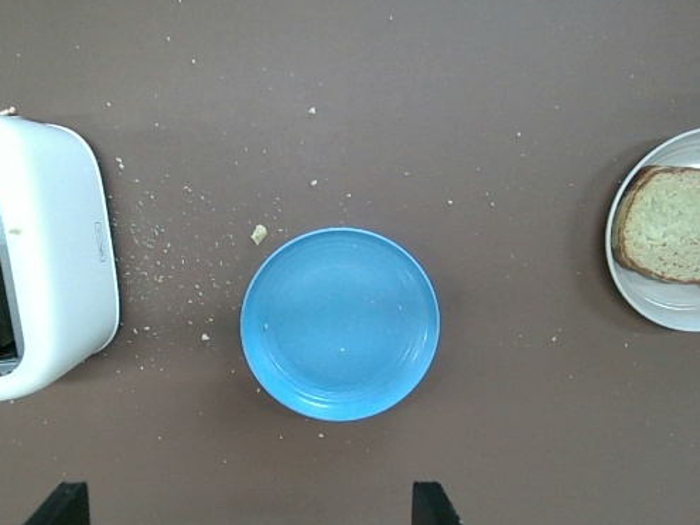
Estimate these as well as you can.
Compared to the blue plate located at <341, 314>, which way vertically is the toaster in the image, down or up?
Up
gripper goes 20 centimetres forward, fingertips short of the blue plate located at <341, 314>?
Yes
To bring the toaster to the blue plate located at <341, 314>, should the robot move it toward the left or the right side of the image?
Right
